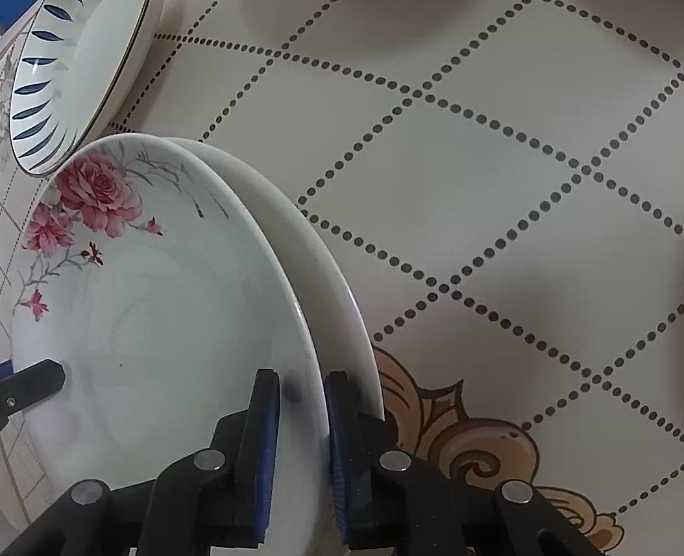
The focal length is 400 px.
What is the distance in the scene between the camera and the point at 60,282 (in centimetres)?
16.5

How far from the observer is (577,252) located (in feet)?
0.365

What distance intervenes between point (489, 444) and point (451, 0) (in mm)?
159

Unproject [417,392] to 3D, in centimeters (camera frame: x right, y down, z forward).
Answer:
(2.7, 4.0, 13.5)

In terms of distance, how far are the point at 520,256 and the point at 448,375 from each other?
0.152 ft

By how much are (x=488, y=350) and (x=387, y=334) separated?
0.036 meters

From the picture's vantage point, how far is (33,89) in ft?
0.689

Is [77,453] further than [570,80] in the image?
Yes

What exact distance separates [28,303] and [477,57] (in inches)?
9.25

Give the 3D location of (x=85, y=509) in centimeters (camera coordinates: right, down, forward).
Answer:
(-4.6, 4.3, 5.3)

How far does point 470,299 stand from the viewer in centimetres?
12.6

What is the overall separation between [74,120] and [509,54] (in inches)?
9.59

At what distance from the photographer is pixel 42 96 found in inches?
8.33

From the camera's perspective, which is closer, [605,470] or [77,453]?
[605,470]

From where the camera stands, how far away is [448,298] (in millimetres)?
129

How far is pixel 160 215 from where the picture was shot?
141mm

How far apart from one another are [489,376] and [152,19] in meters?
0.207

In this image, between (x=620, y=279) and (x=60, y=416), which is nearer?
(x=620, y=279)

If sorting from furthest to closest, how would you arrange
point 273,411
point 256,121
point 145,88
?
point 145,88 > point 256,121 > point 273,411

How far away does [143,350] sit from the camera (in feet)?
0.517

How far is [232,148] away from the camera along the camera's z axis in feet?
0.516

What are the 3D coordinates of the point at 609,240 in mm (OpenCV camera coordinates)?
(86, -12, 106)

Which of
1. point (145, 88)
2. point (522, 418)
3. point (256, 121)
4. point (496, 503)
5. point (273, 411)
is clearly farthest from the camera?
point (145, 88)
